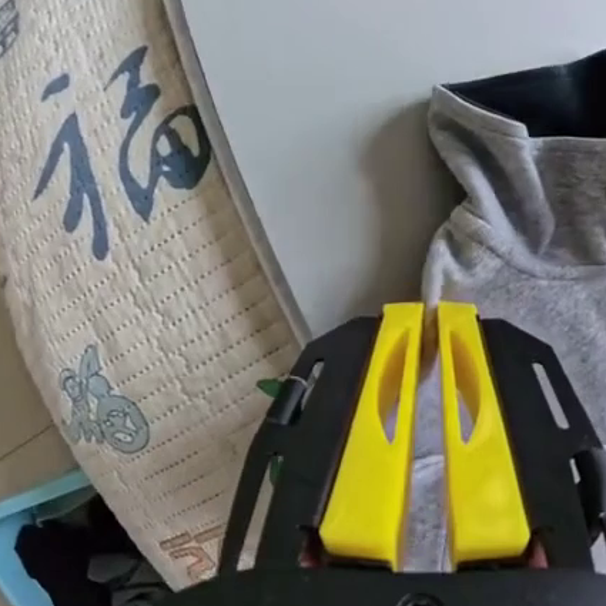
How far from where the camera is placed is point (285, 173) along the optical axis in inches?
8.11

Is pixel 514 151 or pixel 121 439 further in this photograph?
pixel 121 439

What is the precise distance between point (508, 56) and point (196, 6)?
0.660 ft

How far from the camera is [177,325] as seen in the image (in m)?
0.227

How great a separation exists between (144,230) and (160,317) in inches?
1.93

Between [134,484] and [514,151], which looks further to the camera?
[134,484]

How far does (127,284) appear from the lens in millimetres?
228

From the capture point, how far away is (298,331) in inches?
8.67

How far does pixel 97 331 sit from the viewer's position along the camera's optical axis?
230 millimetres

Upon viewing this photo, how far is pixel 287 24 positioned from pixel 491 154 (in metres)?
0.142

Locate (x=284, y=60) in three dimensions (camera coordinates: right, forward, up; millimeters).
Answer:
(-18, 206, 134)

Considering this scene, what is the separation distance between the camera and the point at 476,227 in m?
0.193

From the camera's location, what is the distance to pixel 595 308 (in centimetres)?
20.9

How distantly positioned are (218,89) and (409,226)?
130 mm

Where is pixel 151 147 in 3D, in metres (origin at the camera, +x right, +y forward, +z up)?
(-0.093, 0.224, 0.088)

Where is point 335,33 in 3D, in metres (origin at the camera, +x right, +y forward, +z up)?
(0.009, 0.207, 0.157)

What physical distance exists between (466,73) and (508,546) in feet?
0.819

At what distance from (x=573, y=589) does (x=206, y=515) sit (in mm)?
231

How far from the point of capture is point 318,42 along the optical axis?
0.206 metres

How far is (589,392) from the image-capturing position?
0.209 meters
